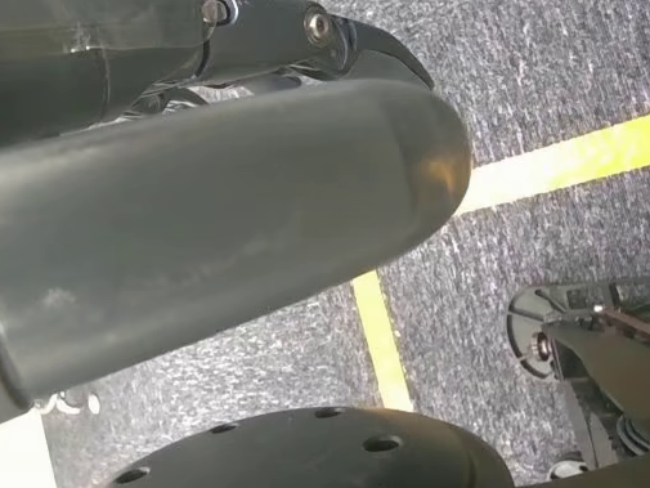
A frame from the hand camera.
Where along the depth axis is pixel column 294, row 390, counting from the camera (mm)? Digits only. 714
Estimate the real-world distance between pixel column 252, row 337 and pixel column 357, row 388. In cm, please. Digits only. 16.4
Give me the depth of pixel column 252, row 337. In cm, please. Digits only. 74.0
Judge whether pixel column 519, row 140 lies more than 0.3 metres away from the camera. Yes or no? yes
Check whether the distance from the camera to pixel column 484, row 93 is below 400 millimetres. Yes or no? no
